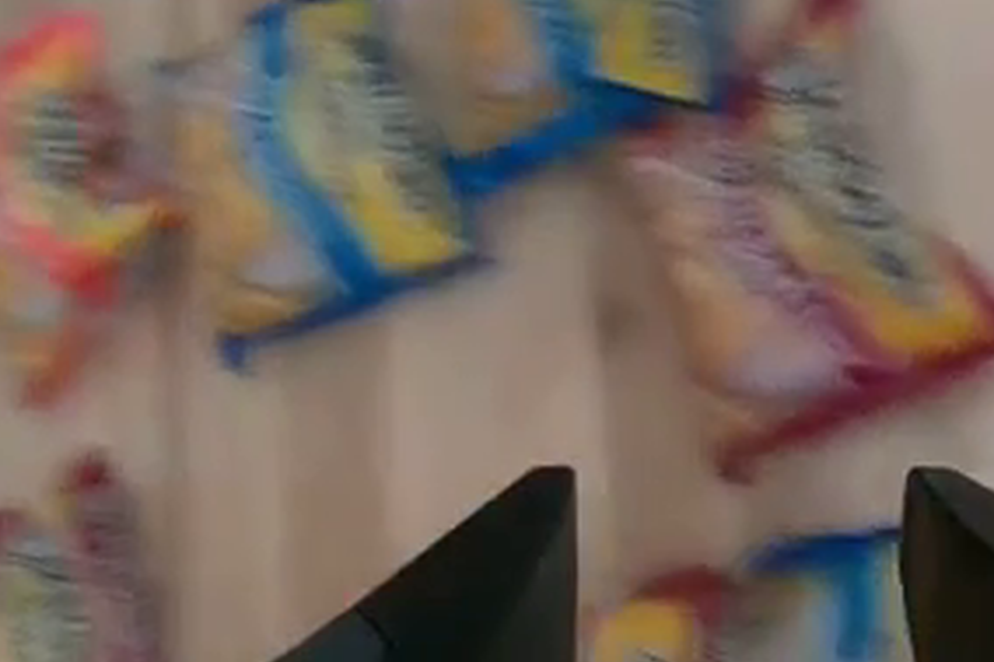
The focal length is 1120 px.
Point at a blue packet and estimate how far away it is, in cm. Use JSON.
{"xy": [330, 225], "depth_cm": 43.3}
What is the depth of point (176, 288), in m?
0.480
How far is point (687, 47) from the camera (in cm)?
39.4
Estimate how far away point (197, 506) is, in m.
0.454
